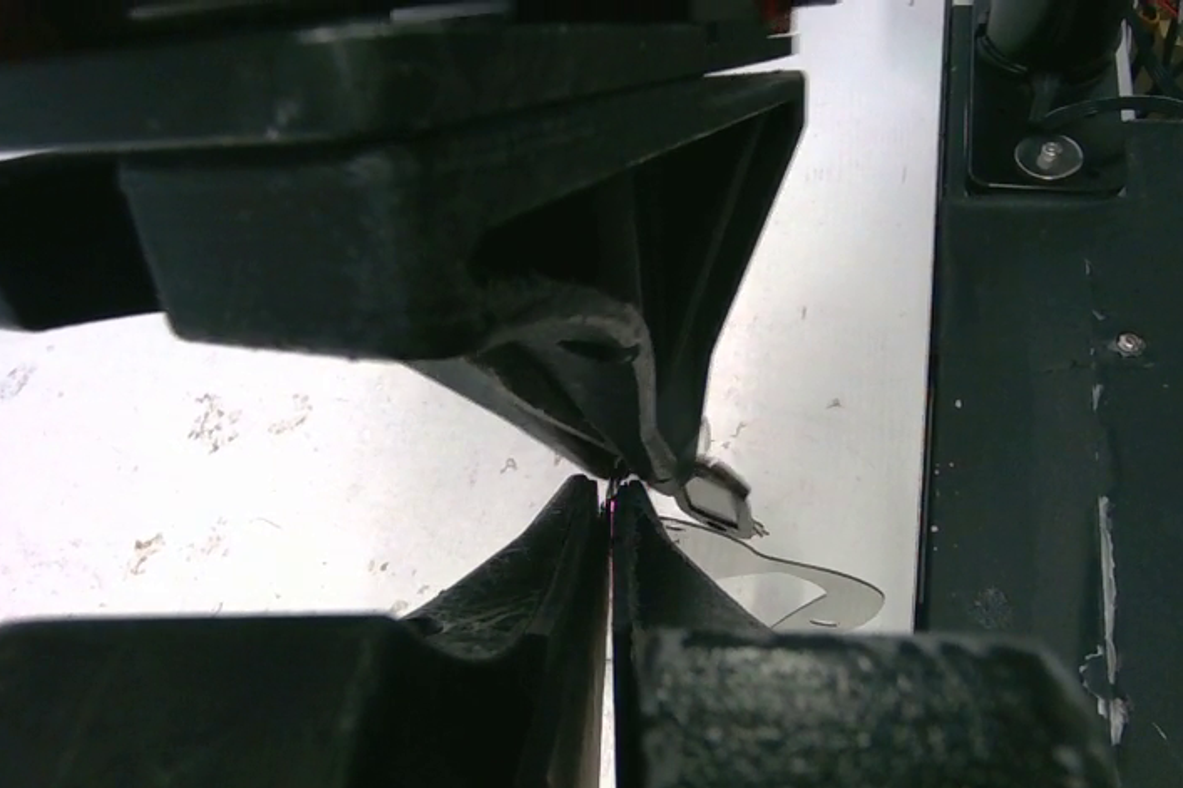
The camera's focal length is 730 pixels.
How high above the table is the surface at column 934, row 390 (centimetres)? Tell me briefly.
It's 0 centimeters up.
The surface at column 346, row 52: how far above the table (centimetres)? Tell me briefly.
It's 27 centimeters up.
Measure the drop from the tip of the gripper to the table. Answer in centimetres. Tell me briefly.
The tips are 16 centimeters up.
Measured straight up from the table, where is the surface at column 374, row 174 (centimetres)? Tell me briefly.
It's 27 centimeters up.
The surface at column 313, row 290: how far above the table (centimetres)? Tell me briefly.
It's 26 centimeters up.
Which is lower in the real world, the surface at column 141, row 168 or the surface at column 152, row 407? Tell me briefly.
The surface at column 152, row 407 is lower.
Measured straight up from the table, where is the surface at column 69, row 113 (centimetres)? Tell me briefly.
Its height is 27 centimeters.
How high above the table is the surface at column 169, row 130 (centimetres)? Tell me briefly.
Its height is 27 centimeters.
